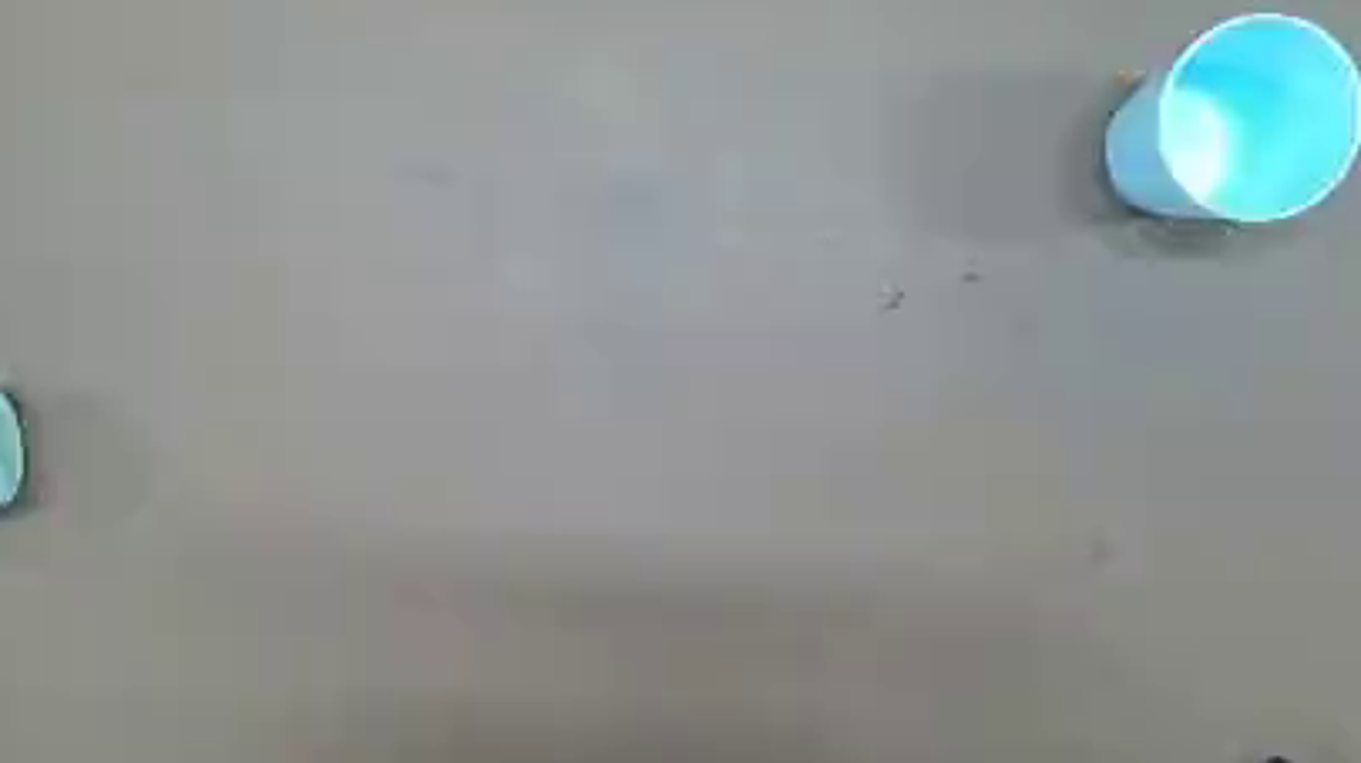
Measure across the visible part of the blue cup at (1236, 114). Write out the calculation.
Physical size ~ 8.2 cm
Edges: (1236, 18), (1236, 220)
Size in pixels = 220 - 18 = 202 px
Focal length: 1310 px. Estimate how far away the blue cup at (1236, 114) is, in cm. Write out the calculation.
Depth = focal length * physical size / size in pixels = 1310 * 8.2 / 202 = 53.2 cm
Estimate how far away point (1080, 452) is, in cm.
58.3
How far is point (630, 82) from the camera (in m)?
0.571
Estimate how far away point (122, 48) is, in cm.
57.5
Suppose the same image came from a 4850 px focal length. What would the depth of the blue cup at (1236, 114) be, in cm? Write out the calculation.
Depth = focal length * physical size / size in pixels = 4850 * 8.2 / 202 = 196.9 cm
